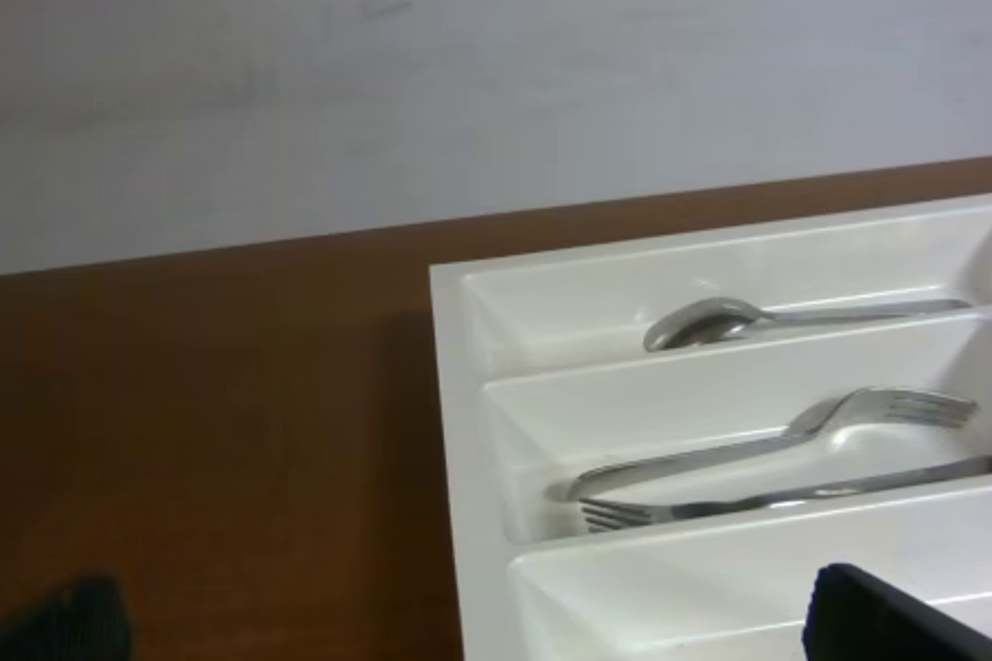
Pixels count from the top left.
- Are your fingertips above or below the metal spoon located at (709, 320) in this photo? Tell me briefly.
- The fingertips appear below the metal spoon located at (709, 320) in the photo.
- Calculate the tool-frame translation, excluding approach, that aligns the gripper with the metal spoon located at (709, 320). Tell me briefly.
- Shift 138mm to the right and 98mm down.
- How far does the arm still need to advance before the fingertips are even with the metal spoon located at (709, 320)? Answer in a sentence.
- Along the gripper's pointing direction, the metal spoon located at (709, 320) lies ahead of the fingertips by 320mm.
